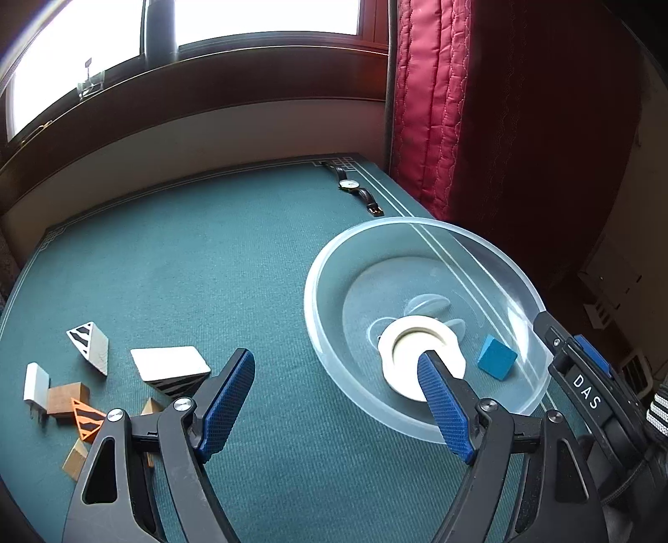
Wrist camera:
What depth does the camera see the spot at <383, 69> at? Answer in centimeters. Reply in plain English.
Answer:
Roughly 38.7 cm from the viewpoint.
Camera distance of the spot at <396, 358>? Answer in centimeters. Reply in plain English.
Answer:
About 17.0 cm.
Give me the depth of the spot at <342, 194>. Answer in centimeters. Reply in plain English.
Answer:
Looks like 37.1 cm.
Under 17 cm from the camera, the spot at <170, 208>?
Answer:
Nope.
